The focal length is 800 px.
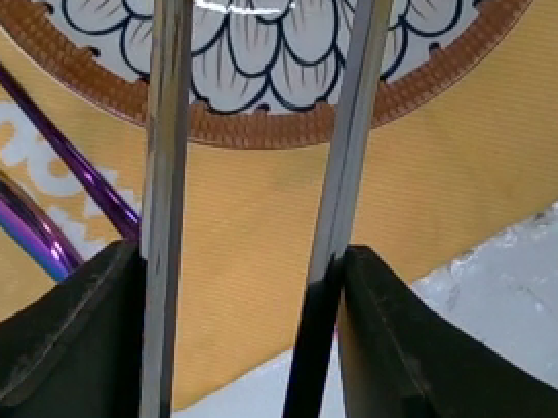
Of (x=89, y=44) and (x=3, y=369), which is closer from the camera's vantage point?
(x=3, y=369)

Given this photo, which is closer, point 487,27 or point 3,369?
point 3,369

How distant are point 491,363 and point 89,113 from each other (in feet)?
0.817

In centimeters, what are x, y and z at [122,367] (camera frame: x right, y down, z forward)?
(-2.3, 2.3, 11.9)

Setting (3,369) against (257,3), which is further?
(257,3)

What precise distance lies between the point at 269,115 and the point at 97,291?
170 millimetres

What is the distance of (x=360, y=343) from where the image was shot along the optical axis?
9.7 cm

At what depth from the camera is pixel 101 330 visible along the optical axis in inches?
4.18

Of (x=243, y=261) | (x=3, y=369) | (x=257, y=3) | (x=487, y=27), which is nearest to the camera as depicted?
(x=3, y=369)

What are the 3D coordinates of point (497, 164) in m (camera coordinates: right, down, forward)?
(0.084, -0.017, 0.310)

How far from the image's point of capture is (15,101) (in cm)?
30.9

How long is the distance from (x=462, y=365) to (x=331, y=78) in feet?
0.655

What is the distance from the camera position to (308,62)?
28.1 cm

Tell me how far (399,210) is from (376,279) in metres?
0.203

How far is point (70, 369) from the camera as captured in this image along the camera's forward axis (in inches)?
3.60

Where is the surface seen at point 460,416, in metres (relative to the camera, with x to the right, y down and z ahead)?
(0.016, 0.018, 0.072)

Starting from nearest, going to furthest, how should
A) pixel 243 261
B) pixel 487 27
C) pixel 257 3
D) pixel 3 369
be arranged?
pixel 3 369 < pixel 487 27 < pixel 257 3 < pixel 243 261

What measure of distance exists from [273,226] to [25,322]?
228 millimetres

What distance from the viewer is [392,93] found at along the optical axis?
26.9 centimetres

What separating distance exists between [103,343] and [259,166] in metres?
0.214

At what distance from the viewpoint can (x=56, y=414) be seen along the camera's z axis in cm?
8.5

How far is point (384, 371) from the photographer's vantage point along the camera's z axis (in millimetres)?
91

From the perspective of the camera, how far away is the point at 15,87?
307mm
